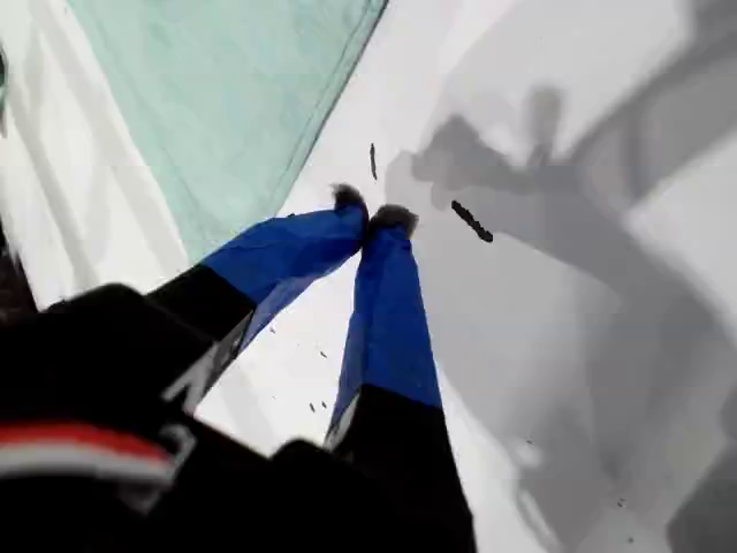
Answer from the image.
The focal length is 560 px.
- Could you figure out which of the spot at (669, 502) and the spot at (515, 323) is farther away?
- the spot at (515, 323)
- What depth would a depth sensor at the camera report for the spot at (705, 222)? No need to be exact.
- 15 cm
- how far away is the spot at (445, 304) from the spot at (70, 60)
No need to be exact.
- 36 cm
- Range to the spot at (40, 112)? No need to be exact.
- 50 cm
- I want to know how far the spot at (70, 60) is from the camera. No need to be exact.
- 41 cm
